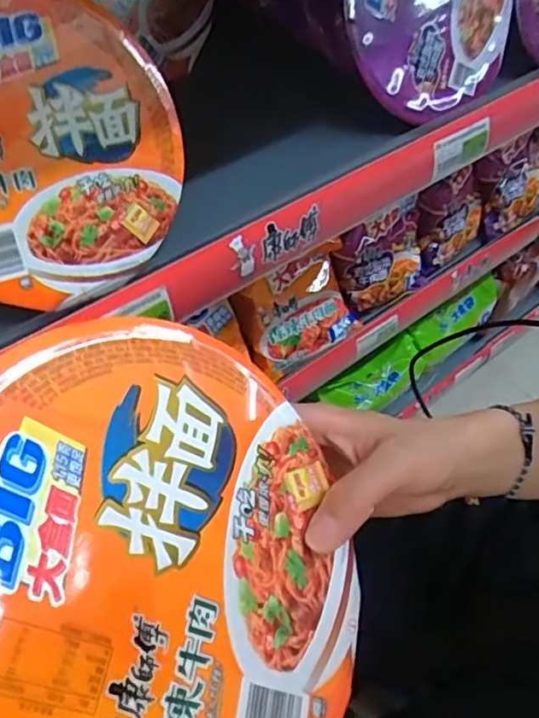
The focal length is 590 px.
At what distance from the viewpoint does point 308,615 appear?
0.796 feet

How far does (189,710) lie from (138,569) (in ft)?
0.16

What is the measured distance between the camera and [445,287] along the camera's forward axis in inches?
33.72

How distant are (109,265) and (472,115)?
0.38 m

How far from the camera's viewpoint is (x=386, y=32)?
49.1 cm

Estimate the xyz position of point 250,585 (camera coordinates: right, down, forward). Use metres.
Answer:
(-0.007, 0.089, 0.231)

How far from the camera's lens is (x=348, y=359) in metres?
0.78

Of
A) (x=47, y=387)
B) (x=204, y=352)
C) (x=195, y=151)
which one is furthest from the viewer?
(x=195, y=151)

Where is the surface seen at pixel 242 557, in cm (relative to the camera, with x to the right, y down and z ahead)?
(-1.1, 7.9, 23.2)

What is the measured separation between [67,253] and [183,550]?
24.0 cm

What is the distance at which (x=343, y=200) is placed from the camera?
0.50m

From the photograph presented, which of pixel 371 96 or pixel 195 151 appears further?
pixel 195 151

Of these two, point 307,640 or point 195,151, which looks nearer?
point 307,640

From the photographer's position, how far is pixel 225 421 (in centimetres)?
25.0

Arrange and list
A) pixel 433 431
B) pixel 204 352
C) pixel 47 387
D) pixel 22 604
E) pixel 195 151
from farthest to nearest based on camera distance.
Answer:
pixel 195 151
pixel 433 431
pixel 204 352
pixel 47 387
pixel 22 604

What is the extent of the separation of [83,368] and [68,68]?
0.774 feet

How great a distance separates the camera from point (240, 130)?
0.61 meters

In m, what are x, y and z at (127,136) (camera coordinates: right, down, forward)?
(-0.094, -0.147, 0.389)

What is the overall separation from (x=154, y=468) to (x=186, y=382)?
0.130 ft

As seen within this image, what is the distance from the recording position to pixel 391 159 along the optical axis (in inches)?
20.06

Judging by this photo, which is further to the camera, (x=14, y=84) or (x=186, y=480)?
(x=14, y=84)

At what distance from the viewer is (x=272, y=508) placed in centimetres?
25.2

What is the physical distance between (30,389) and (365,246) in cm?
58.9
